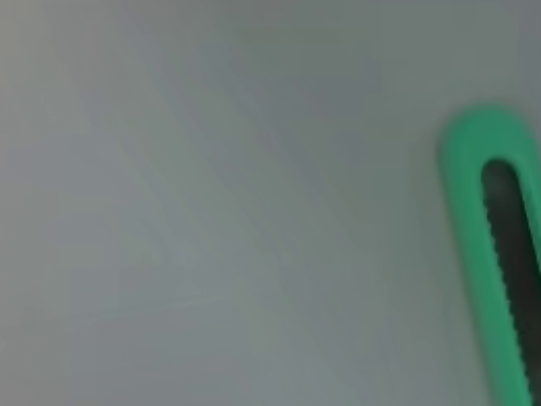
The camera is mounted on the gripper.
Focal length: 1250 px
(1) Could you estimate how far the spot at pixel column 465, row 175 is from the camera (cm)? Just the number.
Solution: 19.4
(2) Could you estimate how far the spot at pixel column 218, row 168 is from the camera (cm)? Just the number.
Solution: 19.3
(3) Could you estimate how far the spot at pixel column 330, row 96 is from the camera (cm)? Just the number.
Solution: 19.7
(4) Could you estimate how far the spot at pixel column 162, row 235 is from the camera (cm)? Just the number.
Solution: 19.0
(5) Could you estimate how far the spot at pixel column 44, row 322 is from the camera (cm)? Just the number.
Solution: 18.6
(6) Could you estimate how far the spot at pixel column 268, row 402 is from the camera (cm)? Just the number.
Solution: 18.7
